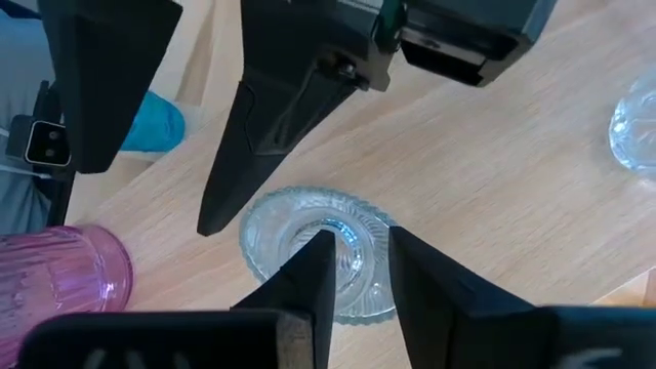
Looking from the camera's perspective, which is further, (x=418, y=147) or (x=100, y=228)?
(x=100, y=228)

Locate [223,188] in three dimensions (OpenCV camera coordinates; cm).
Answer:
(-3.4, 0.1, 10.2)

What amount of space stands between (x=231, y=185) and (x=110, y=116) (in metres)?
0.059

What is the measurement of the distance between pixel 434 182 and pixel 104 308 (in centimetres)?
19.2

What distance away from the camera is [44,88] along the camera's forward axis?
1.123ft

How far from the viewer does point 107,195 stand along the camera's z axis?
0.367 m

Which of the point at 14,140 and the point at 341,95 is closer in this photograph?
the point at 341,95

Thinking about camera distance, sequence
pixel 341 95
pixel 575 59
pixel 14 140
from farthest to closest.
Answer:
pixel 14 140, pixel 575 59, pixel 341 95

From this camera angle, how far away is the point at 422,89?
0.181m

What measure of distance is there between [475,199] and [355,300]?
82 millimetres

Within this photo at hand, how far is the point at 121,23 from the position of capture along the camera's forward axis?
114 millimetres

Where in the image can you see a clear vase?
(275,238)

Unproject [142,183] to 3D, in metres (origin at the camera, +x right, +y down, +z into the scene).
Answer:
(-0.117, 0.000, 0.201)

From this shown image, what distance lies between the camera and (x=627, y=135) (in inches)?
6.51

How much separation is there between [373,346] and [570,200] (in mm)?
127

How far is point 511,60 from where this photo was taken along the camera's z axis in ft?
0.254

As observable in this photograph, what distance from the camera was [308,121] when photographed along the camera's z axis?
0.112 metres

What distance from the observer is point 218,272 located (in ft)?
0.629
